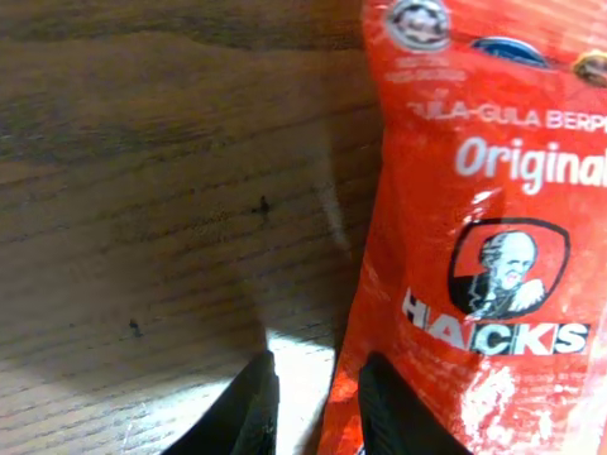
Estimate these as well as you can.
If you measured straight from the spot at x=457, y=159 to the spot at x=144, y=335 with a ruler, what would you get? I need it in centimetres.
7.4
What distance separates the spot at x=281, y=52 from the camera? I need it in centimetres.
8.0
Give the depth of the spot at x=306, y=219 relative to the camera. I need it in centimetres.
9.1
